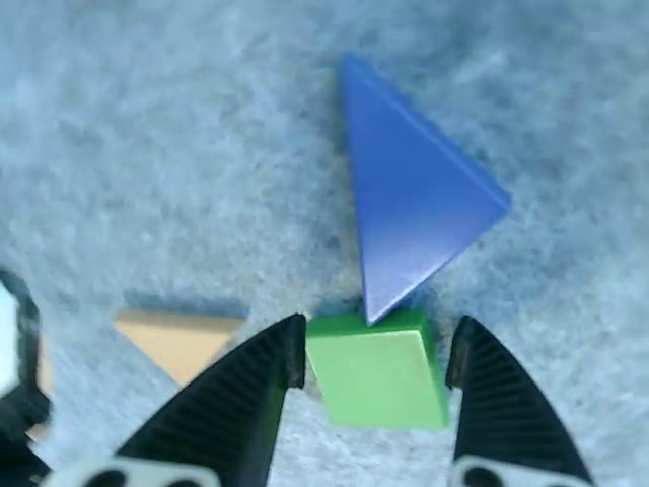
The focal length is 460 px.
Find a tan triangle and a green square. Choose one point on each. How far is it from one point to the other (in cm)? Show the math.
Tan triangle: pixel (178, 342), depth ≈ 14.4 cm
Green square: pixel (377, 373), depth ≈ 12.4 cm
Offset across the image ≈ 6.1 cm
Depth offset = 14.4 - 12.4 = 2.0 cm
Total distance = √(offset across the image² + depth offset²) = √(6.1² + 2.0²) = 6.4 cm
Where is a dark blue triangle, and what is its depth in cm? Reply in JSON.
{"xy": [411, 196], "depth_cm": 10.2}
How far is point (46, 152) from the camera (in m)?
0.138
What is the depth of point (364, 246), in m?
0.111
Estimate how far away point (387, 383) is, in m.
0.124
